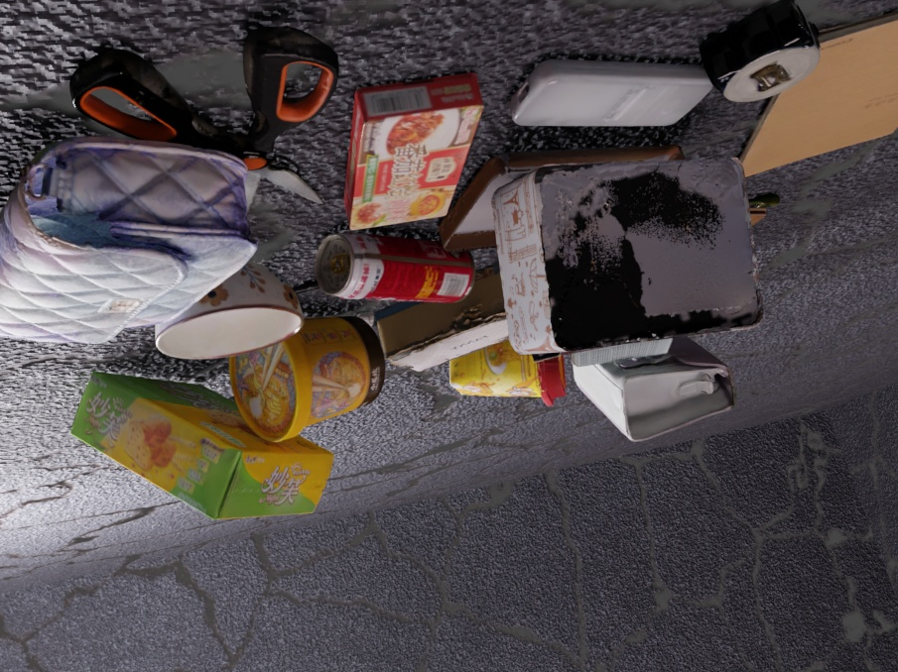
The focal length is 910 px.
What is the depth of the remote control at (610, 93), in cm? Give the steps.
Edges: (516, 93), (708, 93)
Real size parallel to the image plane: about 12.5 cm
Apparent size = 708 - 516 = 192 px
Depth = focal length * real size / apparent size = 910 * 12.5 / 192 = 59.2 cm
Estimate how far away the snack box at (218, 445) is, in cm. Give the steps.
Edges: (85, 389), (315, 508)
Real size parallel to the image plane: about 26.0 cm
Apparent size = sqrt((315 - 85)^2 + (508 - 389)^2) = 259 px
Depth = focal length * real size / apparent size = 910 * 26.0 / 259 = 91.4 cm
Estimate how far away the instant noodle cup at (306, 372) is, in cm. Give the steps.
Edges: (236, 405), (379, 339)
Real size parallel to the image plane: about 15.3 cm
Apparent size = sqrt((379 - 236)^2 + (405 - 339)^2) = 157 px
Depth = focal length * real size / apparent size = 910 * 15.3 / 157 = 88.7 cm
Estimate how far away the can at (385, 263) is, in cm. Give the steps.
Edges: (315, 264), (474, 270)
Real size parallel to the image plane: about 13.2 cm
Apparent size = sqrt((474 - 315)^2 + (270 - 264)^2) = 159 px
Depth = focal length * real size / apparent size = 910 * 13.2 / 159 = 75.5 cm
